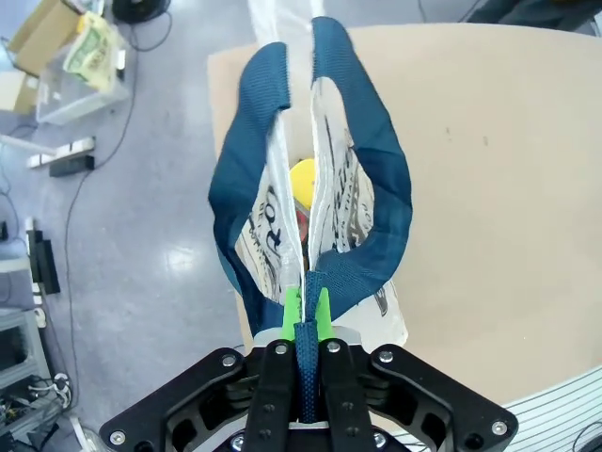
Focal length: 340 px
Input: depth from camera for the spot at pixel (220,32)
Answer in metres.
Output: 1.35 m.
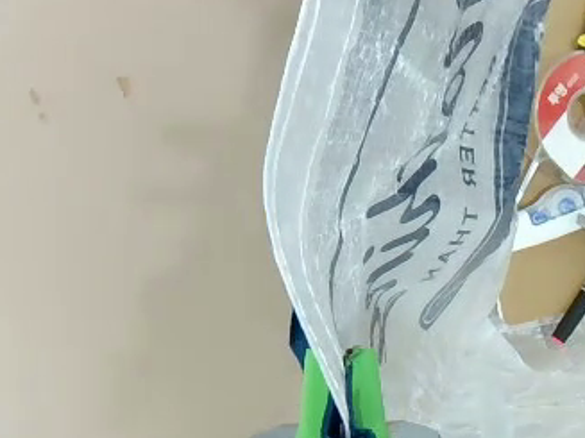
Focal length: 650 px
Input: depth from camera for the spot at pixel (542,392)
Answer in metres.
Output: 0.33 m.
